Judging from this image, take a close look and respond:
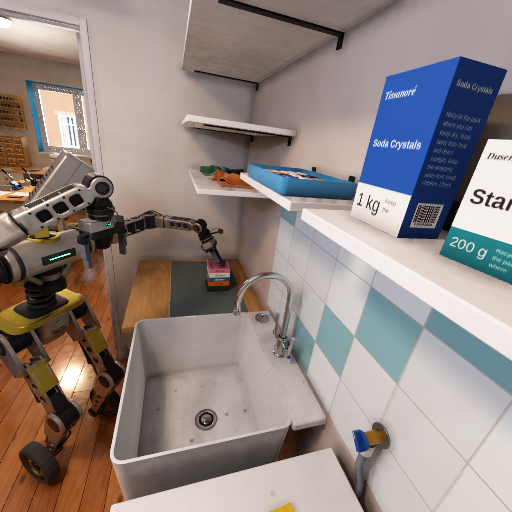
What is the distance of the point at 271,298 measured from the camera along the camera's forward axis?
49.44 inches

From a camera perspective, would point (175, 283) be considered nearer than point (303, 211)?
No

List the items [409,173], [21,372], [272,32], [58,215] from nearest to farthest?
1. [409,173]
2. [58,215]
3. [272,32]
4. [21,372]

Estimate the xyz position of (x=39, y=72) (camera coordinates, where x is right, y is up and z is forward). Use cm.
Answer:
(-348.6, 295.4, 420.5)

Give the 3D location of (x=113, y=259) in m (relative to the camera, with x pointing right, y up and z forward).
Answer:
(-0.903, -0.022, 1.654)

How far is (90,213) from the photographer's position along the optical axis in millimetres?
696

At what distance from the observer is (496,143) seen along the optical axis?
262mm

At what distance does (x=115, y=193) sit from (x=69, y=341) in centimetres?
135.3

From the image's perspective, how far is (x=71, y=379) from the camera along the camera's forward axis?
176.4 centimetres

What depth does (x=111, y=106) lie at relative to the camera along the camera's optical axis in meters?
1.336

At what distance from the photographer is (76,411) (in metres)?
1.105

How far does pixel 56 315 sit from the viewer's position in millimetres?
1081

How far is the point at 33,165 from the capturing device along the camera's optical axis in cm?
467.5

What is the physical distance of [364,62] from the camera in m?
0.638

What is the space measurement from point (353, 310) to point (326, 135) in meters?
0.525

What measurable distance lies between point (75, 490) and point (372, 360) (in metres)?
1.551

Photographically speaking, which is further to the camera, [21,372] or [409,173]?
[21,372]

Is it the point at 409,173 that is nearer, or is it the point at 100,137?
the point at 409,173

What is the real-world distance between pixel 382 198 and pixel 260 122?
119.9 cm

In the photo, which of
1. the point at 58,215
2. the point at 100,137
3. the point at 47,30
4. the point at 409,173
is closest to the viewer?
the point at 409,173

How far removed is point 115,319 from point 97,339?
1.989 ft

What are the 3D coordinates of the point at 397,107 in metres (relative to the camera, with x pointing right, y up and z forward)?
(0.197, 0.207, 0.363)

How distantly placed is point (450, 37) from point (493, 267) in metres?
0.425
